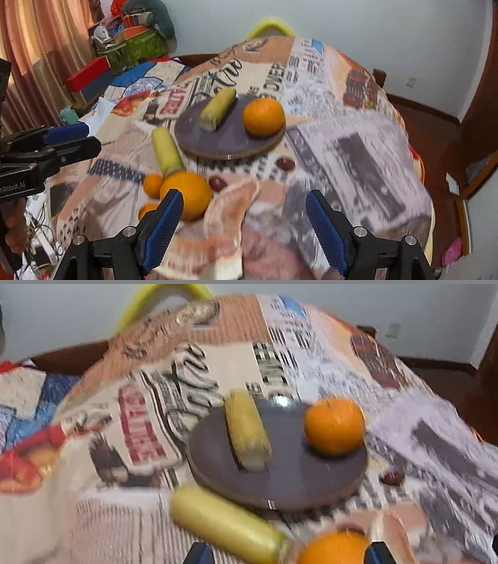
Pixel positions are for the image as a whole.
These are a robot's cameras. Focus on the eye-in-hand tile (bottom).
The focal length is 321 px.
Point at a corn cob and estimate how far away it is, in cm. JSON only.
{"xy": [246, 435], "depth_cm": 31.7}
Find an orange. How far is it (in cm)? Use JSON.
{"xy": [335, 426], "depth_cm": 33.0}
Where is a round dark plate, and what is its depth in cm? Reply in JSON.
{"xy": [285, 478], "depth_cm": 32.6}
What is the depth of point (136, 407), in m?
0.357
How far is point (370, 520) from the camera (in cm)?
30.0
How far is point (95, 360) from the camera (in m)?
0.759
